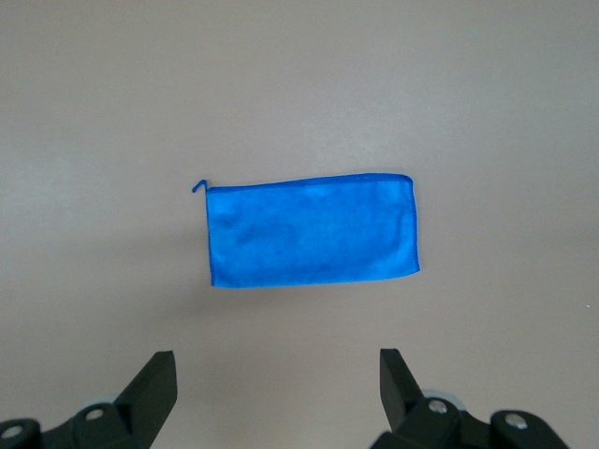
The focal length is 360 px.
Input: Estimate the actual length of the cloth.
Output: 0.30 m.
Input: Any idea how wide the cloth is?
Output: 0.15 m.
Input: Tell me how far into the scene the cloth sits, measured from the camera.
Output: 0.52 m.
